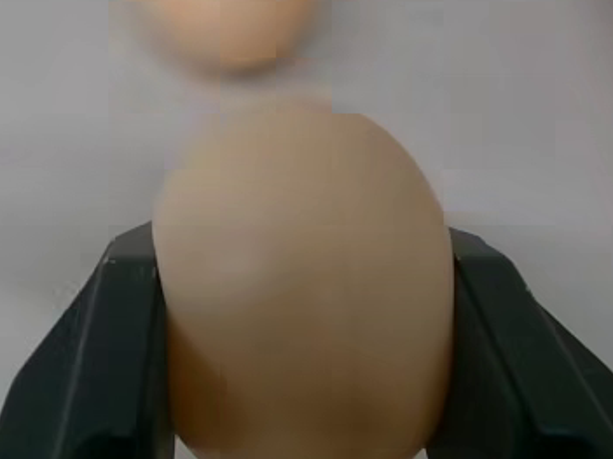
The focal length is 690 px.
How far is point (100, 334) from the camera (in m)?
0.066
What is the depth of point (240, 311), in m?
0.068
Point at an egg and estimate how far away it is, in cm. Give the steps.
Pixel: (303, 248)
Edge pixels: (169, 319), (452, 291)
Apparent size = sqrt((452 - 169)**2 + (319 - 291)**2) = 284 px
Physical size ~ 3.0 cm
Depth = focal length * physical size / apparent size = 690 * 3.0 / 284 = 7.3 cm
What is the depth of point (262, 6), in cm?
13.8
